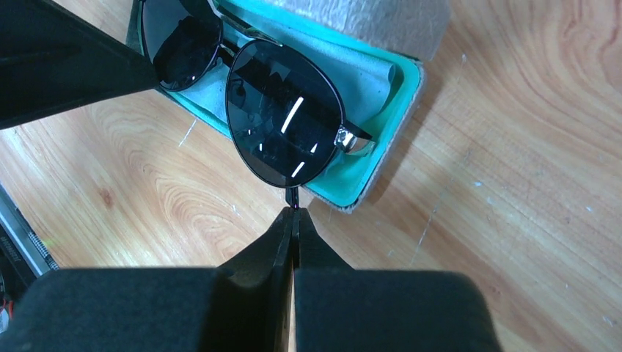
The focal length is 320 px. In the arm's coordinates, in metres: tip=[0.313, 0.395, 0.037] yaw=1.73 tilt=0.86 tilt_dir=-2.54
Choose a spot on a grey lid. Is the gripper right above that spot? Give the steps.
Grey lid: pixel (400, 26)
Spot straight below the gripper: (308, 210)
Gap right in the image ≈ 0.058 m
Gap up in the image ≈ 0.059 m
Image right, in the arm's axes = (cos(yaw), sin(yaw)) = (cos(1.73), sin(1.73)) = (-0.159, 0.987)
Image up, in the arm's axes = (-sin(yaw), cos(yaw)) = (-0.987, -0.159)
Move = gap right × image right + gap up × image up = 0.058 × (-0.159, 0.987) + 0.059 × (-0.987, -0.159) = (-0.067, 0.048) m
Target = tip + move = (0.313, 0.395) + (-0.067, 0.048) = (0.246, 0.443) m
Distance to move = √((-0.067)² + 0.048²) = 0.082 m
Lined up (within 0.02 m)? 0.082 ≥ 0.02, so no
